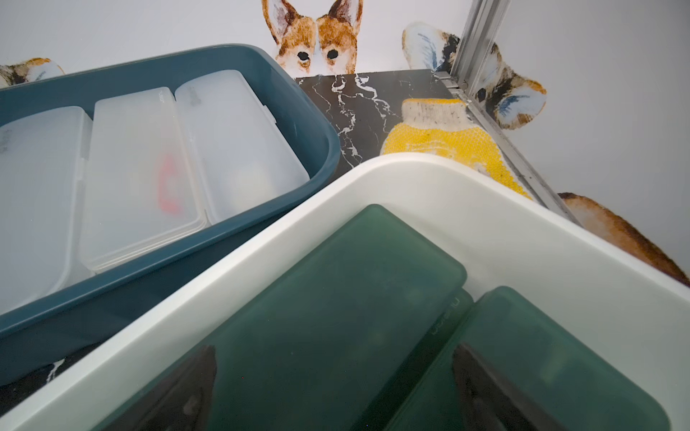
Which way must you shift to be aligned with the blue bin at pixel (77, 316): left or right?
Left.
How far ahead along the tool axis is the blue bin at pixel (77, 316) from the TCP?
2.3 cm.
